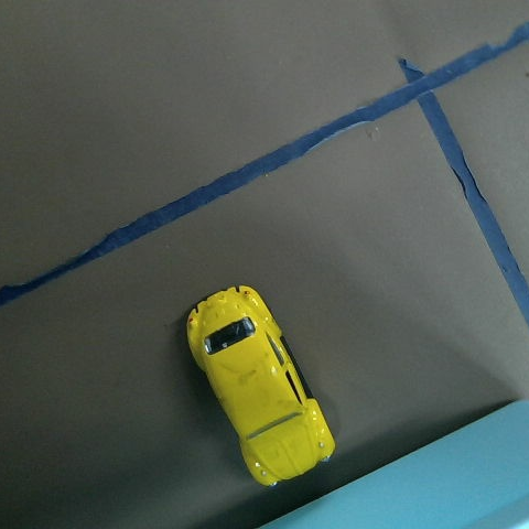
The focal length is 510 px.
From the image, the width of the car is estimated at 1.6 inches.
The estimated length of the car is 4.0 inches.
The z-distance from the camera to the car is 9.7 inches.
